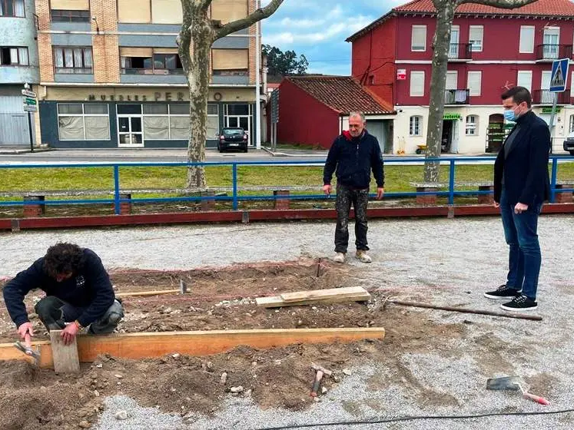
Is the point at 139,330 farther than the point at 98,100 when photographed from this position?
No

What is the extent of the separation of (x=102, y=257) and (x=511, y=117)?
17.8 feet

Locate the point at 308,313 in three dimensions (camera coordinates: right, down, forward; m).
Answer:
(0.20, 0.90, 4.92)

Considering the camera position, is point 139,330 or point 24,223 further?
point 24,223

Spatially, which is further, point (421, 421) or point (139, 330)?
point (139, 330)

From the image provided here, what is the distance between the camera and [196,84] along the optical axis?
463 inches

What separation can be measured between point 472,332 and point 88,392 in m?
3.06

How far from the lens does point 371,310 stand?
5038mm

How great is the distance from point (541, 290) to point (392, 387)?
2866mm

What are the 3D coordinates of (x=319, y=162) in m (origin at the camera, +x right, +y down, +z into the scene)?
(0.65, -1.07, 10.97)

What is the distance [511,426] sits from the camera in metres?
3.19

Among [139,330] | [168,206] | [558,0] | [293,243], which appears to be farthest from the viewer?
[558,0]

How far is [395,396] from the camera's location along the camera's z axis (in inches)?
139

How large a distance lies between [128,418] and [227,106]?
33450mm

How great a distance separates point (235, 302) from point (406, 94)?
32.8 m

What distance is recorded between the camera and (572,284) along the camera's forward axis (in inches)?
235

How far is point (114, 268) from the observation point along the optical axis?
6719 mm

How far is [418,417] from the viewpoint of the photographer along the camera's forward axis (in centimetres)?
329

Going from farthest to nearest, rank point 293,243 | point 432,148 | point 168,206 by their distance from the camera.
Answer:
point 432,148 → point 168,206 → point 293,243

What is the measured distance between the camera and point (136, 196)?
38.9 feet

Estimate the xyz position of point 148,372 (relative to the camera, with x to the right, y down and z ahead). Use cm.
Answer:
(-97, 110, 374)

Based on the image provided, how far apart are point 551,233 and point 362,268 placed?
14.1 feet

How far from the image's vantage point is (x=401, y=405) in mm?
3430
